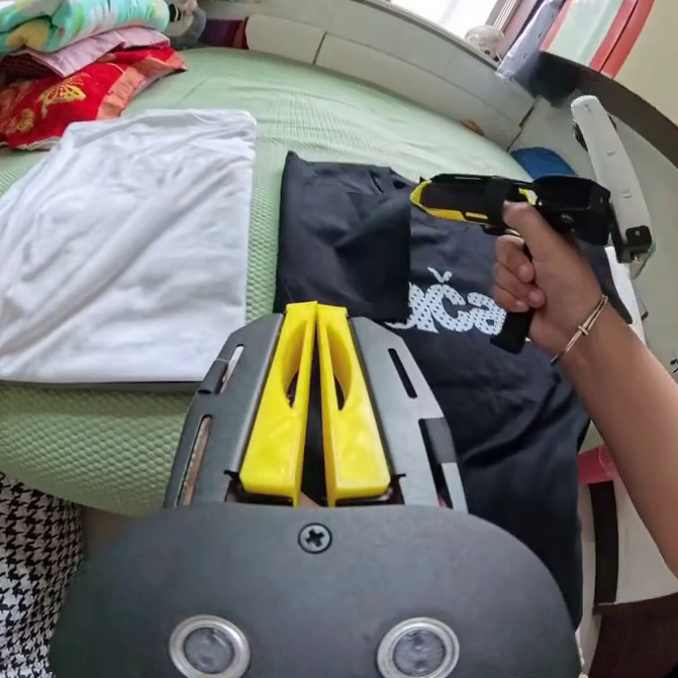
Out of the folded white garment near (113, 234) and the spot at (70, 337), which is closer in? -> spot at (70, 337)
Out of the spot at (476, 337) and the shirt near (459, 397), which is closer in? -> shirt near (459, 397)
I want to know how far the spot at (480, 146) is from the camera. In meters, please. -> 1.098
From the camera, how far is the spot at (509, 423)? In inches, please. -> 11.7
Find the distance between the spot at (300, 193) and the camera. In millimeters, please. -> 339
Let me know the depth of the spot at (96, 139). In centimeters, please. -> 22.4
